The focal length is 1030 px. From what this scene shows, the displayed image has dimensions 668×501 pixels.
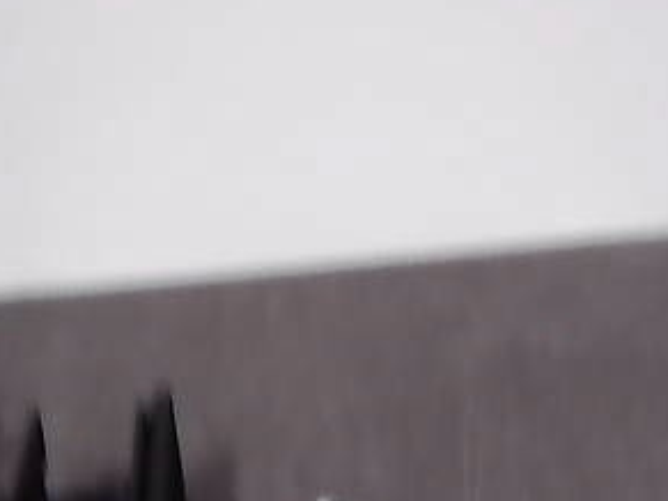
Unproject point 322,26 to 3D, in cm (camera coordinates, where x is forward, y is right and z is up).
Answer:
(74.1, -0.8, 15.6)

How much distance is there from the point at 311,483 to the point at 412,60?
338 millimetres

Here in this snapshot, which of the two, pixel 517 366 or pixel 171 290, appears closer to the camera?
pixel 517 366

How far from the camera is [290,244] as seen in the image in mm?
804

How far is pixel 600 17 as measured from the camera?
2.500ft

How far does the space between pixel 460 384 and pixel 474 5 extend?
0.909 ft

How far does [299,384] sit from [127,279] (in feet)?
0.686

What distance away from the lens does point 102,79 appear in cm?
73.5

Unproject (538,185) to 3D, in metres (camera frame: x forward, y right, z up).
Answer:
(0.809, 0.158, 0.050)

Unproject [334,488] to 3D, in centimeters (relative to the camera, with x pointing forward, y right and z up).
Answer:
(55.1, 0.0, -12.9)

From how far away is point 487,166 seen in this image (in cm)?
79.8

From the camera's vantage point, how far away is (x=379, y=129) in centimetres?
77.5

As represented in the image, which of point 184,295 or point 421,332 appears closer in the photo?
point 421,332

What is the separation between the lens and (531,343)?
68.7 cm

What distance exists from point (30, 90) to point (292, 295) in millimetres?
234

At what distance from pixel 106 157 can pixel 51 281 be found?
0.360ft

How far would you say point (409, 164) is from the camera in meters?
0.789

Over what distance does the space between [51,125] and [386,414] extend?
324 mm

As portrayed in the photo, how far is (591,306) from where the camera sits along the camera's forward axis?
735 mm

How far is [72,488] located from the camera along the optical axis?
0.563 meters

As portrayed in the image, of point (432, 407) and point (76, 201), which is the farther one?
point (76, 201)

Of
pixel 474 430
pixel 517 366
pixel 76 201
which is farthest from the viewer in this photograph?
pixel 76 201

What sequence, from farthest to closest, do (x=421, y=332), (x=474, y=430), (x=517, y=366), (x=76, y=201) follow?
(x=76, y=201)
(x=421, y=332)
(x=517, y=366)
(x=474, y=430)
